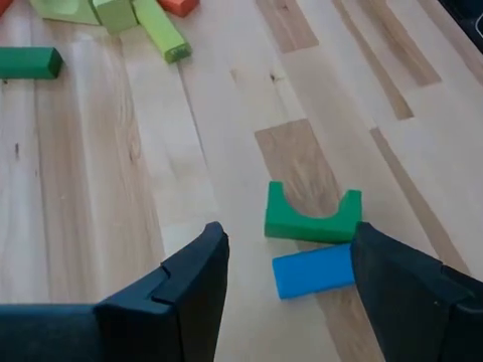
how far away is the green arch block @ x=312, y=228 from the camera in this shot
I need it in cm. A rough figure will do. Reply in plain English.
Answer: Around 20 centimetres.
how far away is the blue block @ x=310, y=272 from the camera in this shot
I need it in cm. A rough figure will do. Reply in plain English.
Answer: Around 20 centimetres.
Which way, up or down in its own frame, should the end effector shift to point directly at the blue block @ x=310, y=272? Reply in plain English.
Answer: You'd move down.
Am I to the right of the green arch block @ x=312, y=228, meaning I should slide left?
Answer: no
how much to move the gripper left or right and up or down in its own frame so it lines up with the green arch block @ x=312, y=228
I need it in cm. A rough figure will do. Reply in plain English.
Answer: You'd move 2 centimetres right and 4 centimetres down.
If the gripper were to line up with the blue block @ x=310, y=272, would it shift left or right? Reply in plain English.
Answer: Going by the photo, right.
